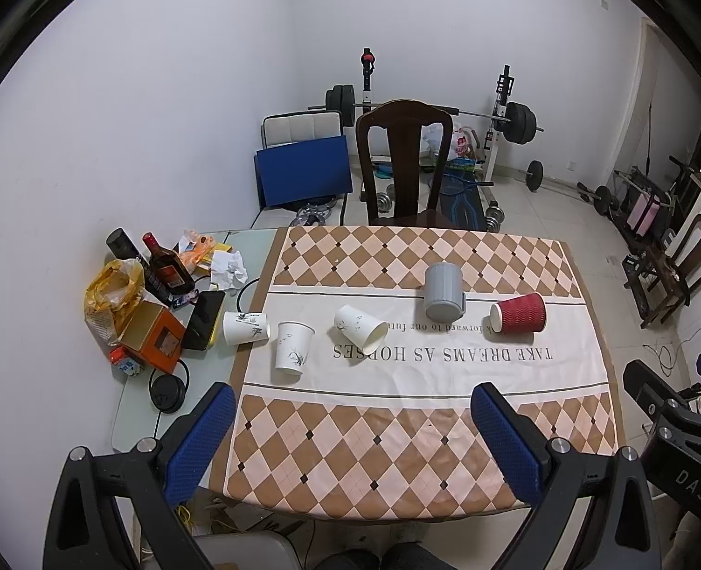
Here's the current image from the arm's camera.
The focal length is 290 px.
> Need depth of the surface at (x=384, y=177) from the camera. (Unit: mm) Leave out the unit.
2367
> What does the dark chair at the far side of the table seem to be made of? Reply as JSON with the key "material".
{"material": "wood"}
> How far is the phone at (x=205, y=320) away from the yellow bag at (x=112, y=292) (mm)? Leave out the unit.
250
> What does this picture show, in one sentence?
Two gripper arms reach toward a cloth-covered table with several cups on it, in a white-walled room with a chair and weightlifting equipment behind.
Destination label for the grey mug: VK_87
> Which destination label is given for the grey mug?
The grey mug's destination label is VK_87.
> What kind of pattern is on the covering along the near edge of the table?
It has a pattern of brown and pinkish diamonds.
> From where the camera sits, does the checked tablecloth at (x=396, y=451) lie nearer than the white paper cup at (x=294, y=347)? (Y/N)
Y.
